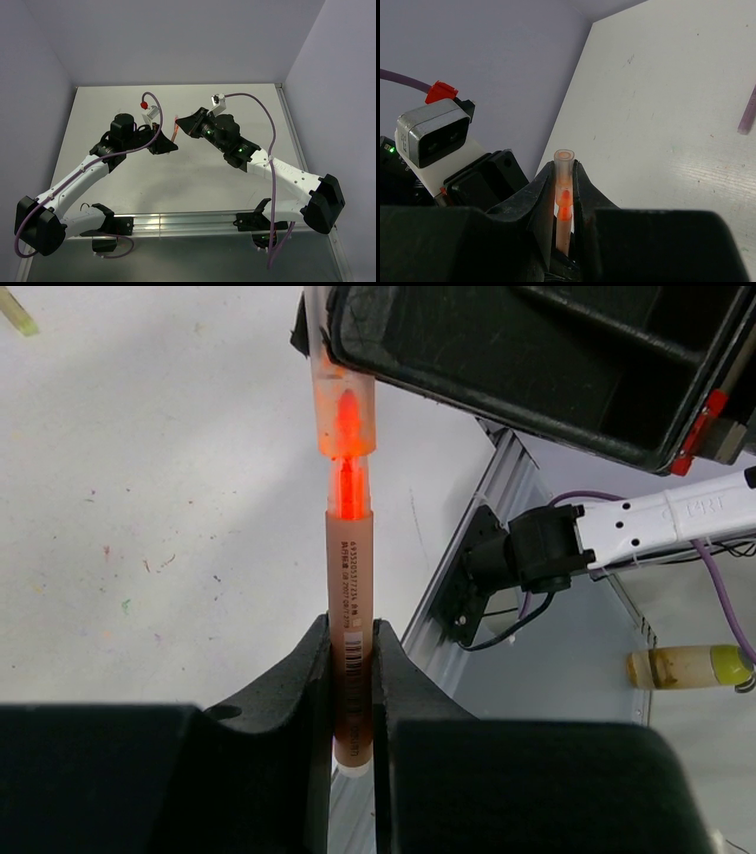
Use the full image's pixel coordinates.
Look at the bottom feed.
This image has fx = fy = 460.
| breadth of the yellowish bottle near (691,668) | 7.2 cm. |
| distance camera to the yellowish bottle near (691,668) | 76.6 cm. |
